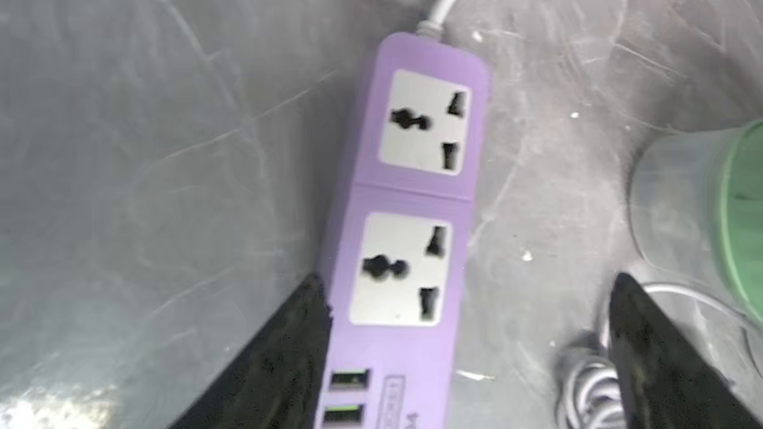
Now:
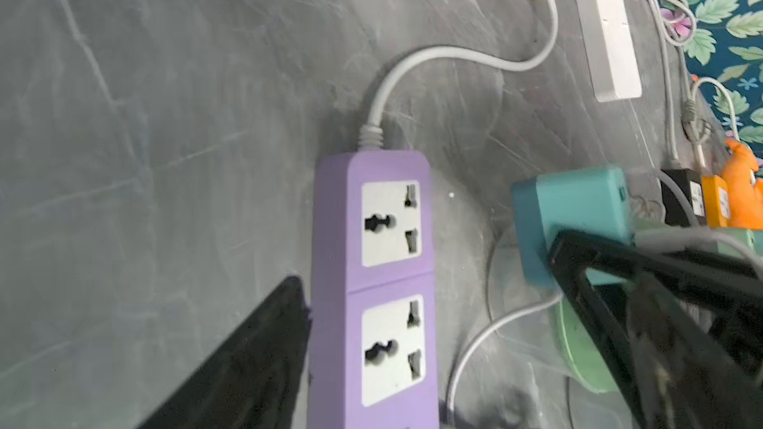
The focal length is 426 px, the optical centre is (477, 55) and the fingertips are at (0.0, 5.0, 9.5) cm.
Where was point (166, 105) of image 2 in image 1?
[255, 54]
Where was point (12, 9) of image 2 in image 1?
out of view
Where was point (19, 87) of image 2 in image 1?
[123, 53]
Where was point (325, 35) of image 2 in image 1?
out of view
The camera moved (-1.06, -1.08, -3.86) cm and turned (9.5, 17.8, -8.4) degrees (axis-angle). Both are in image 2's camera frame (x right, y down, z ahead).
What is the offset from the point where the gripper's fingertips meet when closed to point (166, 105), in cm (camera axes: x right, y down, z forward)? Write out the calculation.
Match in image 1: (255, 54)
Lens distortion: small
Without the rotation = (255, 54) rotated by (-9.5, -17.8, 8.4) degrees = (41, 82)
Parallax in x = 41 - 166 = -125 px
Pixels from centre = 41 - 477 = -436 px
Depth = (focal length * move right - pixels from centre * move ahead) / parallax = (426 * (-1.06) - (-436) * (-3.86)) / (-125) = (-451.56 - 1682.96) / (-125) = -2134.52 / (-125) = 17.1 cm
Right of the camera = (x - centre x) * depth / focal length = (166 - 477) * 17.1 / 426 = -12.5 cm
Down from the camera = (y - centre y) * depth / focal length = (105 - 55) * 17.1 / 426 = 2.0 cm
Offset = (right, down, depth) - fingertips = (-12.5, 2.0, 17.1) - (0.0, 5.0, 9.5) = (-12.5, -3.0, 7.6) cm
Between the fingers? no
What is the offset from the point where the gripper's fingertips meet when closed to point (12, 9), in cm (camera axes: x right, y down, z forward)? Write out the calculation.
Match in image 1: out of view, so can't triangulate
Estimated depth ≈ 14.8 cm
Right of the camera = (x - centre x) * depth / focal length = (12 - 477) * 14.8 / 426 = -16.2 cm
Down from the camera = (y - centre y) * depth / focal length = (9 - 55) * 14.8 / 426 = -1.6 cm
Offset = (right, down, depth) - fingertips = (-16.2, -1.6, 14.8) - (0.0, 5.0, 9.5) = (-16.2, -6.6, 5.3) cm
Between the fingers? no
